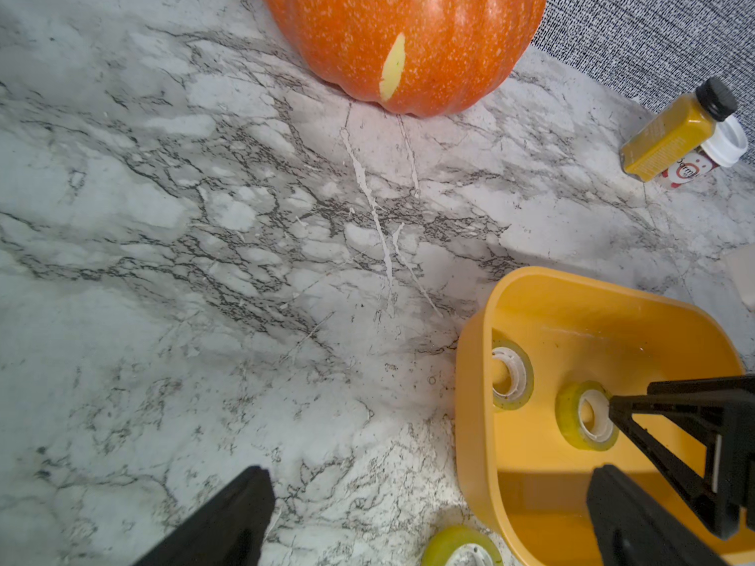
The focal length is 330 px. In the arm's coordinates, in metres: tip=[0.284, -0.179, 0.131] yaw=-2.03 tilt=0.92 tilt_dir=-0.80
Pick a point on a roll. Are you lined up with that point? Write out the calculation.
Roll: at (459, 538)
Going straight down, the gripper lands at: (345, 457)
Offset right in the picture ≈ 0.066 m
Offset up in the picture ≈ -0.041 m
Picture right, in the arm's axes = (cos(yaw), sin(yaw)) = (cos(-2.03), sin(-2.03)) = (-0.443, -0.896)
Picture up, in the arm's axes = (-sin(yaw), cos(yaw)) = (0.896, -0.443)
Move = offset right · picture right + offset up · picture up = 0.066 · (-0.443, -0.896) + (-0.041) · (0.896, -0.443) = (-0.066, -0.041) m
New position = tip + move = (0.284, -0.179) + (-0.066, -0.041) = (0.218, -0.220) m
Distance to move = √((-0.066)² + (-0.041)²) = 0.078 m
Lined up (within 0.02 m)? 0.078 ≥ 0.02, so no
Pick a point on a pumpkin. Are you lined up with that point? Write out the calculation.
Pumpkin: at (415, 50)
Going straight down, the gripper lands at: (345, 457)
Offset right in the picture ≈ 0.012 m
Offset up in the picture ≈ 0.226 m
Picture right, in the arm's axes = (cos(yaw), sin(yaw)) = (cos(-2.03), sin(-2.03)) = (-0.443, -0.896)
Picture up, in the arm's axes = (-sin(yaw), cos(yaw)) = (0.896, -0.443)
Move = offset right · picture right + offset up · picture up = 0.012 · (-0.443, -0.896) + 0.226 · (0.896, -0.443) = (0.197, -0.111) m
New position = tip + move = (0.284, -0.179) + (0.197, -0.111) = (0.481, -0.290) m
Distance to move = √(0.197² + (-0.111)²) = 0.226 m
Lined up (within 0.02 m)? 0.226 ≥ 0.02, so no
